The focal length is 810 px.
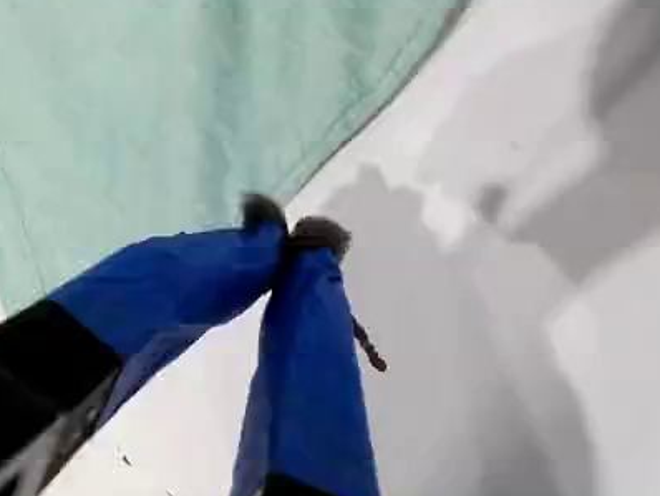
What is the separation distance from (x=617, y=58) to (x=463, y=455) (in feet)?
0.28

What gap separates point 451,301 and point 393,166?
0.107ft

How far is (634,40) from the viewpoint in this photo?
0.16 metres

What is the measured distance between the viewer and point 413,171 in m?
0.18

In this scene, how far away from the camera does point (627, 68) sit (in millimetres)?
161

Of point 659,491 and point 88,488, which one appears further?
point 88,488

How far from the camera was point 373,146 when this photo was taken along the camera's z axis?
0.612 ft

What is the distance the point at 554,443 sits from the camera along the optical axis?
0.553 feet

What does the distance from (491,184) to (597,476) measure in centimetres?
6.3

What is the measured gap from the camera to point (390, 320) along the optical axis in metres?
0.19

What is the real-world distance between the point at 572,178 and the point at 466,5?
0.04m

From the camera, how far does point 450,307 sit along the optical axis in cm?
17.9

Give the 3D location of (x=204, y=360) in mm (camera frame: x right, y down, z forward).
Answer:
(-33, 30, 213)

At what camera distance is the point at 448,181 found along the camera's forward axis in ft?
0.58

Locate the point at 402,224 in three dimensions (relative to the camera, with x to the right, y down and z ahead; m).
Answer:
(0.016, -0.005, 0.184)

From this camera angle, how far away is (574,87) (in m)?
0.17

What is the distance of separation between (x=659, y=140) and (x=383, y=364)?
73 millimetres

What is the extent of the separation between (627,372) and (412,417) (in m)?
0.05

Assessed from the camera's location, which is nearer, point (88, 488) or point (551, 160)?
point (551, 160)

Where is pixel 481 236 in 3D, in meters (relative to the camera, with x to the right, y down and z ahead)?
(0.032, -0.002, 0.175)
